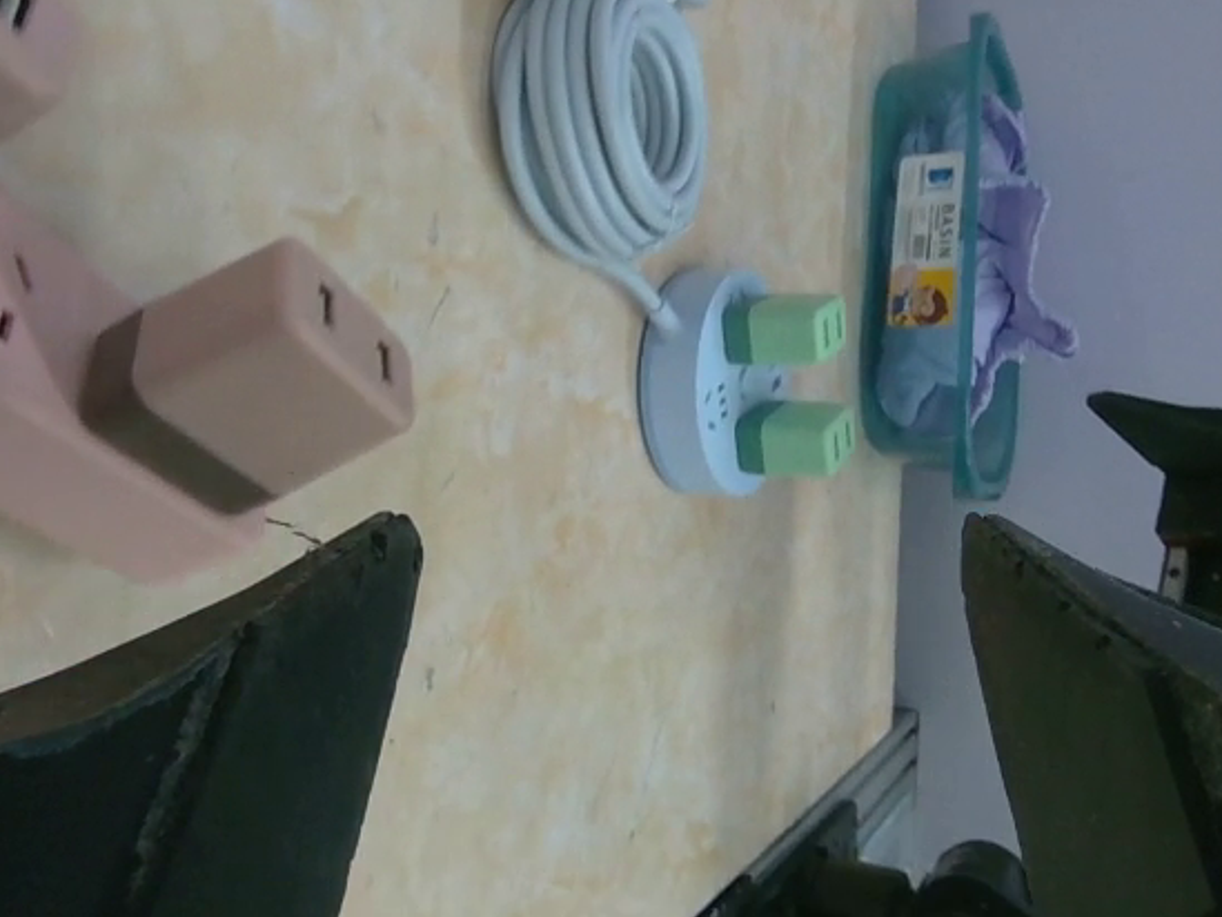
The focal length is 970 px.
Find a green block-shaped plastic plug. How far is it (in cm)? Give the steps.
Position in the image: (795, 435)
Opposite edges: (737, 438), (855, 438)
Span in pixels = 855 − 737 = 118 px
Real span ≈ 5.6 cm
Distance from the camera = focal length × real span ÷ span in pixels = 970 × 5.6 ÷ 118 = 46.0 cm
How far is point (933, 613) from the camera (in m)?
0.910
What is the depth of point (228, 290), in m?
0.169
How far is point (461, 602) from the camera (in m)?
0.324
